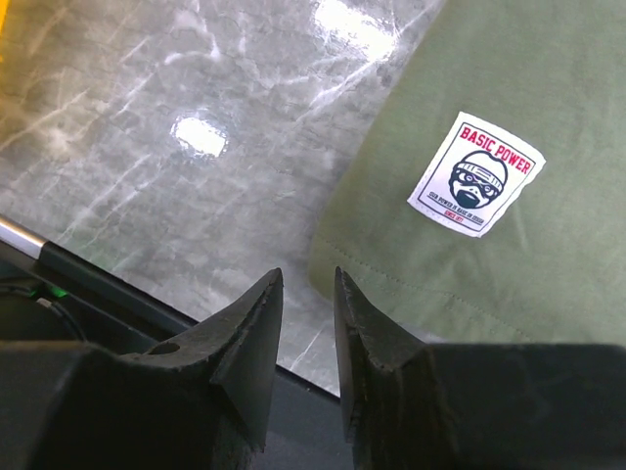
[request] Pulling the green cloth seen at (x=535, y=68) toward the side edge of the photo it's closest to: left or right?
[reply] right
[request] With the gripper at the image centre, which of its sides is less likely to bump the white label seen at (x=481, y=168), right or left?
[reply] left
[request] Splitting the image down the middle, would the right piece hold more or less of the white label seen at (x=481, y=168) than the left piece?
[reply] more
